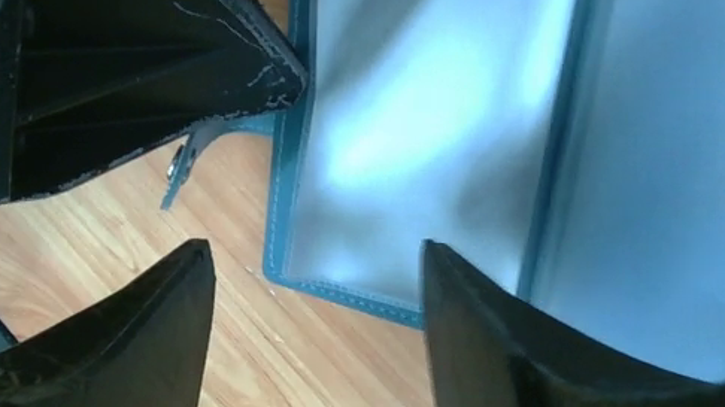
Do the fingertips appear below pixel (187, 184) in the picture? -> Yes.
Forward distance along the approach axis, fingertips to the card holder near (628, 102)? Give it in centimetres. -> 1.3 centimetres.
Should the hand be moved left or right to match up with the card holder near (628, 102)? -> Right!
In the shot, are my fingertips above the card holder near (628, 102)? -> No.
